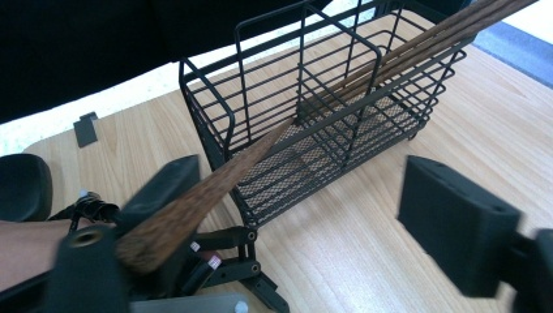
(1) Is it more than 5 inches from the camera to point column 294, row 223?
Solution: yes
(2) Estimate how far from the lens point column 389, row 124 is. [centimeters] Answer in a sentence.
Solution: Looking through the camera, point column 389, row 124 is about 31.9 centimeters away.
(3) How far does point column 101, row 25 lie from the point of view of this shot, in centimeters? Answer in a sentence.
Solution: Point column 101, row 25 appears at a camera distance of 91.3 centimeters.
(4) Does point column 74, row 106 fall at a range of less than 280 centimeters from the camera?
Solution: yes
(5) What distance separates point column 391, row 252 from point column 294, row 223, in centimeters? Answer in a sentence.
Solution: In the real scene, point column 391, row 252 and point column 294, row 223 are separated by 8.7 centimeters, point to point.
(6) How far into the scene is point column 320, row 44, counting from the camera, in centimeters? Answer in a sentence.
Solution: The z-distance from the camera to point column 320, row 44 is 42.7 centimeters.
